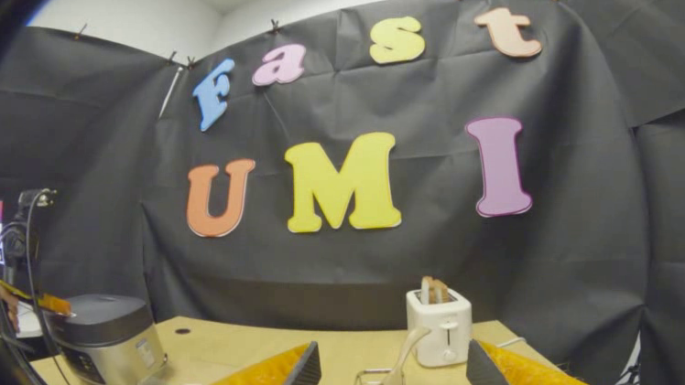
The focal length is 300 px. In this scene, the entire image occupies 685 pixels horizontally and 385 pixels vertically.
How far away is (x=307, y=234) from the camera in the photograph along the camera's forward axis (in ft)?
2.954

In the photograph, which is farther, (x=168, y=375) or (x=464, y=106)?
(x=464, y=106)

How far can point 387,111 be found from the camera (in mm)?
897

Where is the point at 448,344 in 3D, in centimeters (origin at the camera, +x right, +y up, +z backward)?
(20.4, -33.7, -49.6)

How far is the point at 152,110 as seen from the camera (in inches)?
50.36

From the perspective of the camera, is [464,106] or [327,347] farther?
[464,106]

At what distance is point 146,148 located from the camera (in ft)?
4.049

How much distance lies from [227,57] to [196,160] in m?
0.624

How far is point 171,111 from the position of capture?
131.2 centimetres

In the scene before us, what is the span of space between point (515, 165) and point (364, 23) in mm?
849

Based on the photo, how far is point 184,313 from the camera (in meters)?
1.037

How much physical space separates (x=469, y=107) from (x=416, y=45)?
1.163ft

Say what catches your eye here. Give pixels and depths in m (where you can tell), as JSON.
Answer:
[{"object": "white toaster", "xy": [440, 326], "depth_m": 0.508}, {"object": "rice cooker", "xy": [109, 342]}, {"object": "wooden spoon", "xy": [402, 356]}]

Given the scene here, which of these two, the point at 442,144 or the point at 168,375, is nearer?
the point at 168,375

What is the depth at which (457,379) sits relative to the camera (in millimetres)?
434

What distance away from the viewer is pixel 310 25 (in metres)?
1.131

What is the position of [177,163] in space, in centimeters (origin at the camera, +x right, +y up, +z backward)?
(-74.4, 17.6, -120.4)

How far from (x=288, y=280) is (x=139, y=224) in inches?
32.88
